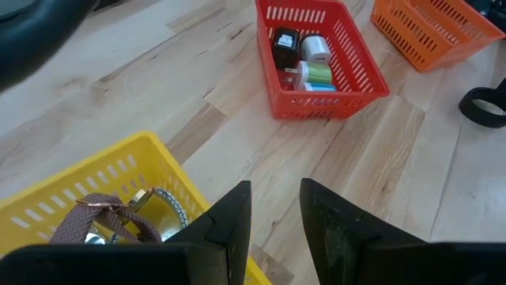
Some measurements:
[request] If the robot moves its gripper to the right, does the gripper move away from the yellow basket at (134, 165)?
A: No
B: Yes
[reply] B
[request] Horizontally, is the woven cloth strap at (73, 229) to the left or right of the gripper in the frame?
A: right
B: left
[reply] B
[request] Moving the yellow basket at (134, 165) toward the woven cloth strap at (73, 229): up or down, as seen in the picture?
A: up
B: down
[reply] B
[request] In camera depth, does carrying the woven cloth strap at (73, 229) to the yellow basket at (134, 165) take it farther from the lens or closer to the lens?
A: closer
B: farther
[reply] B
